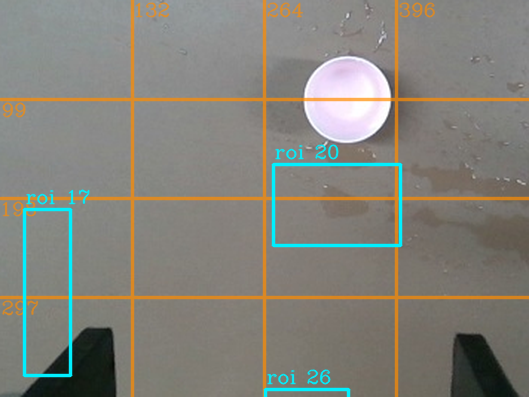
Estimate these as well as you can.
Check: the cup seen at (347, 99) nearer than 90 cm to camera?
yes

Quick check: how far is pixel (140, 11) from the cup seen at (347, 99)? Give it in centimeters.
23.0 cm

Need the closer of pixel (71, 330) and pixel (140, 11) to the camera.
pixel (140, 11)

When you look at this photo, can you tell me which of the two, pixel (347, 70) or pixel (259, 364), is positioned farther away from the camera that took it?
pixel (259, 364)

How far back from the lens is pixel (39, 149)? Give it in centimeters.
63.9 cm

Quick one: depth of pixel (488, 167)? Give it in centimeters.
57.7 cm

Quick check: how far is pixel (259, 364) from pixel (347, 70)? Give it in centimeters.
34.4 cm

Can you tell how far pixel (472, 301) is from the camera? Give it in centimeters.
61.6 cm

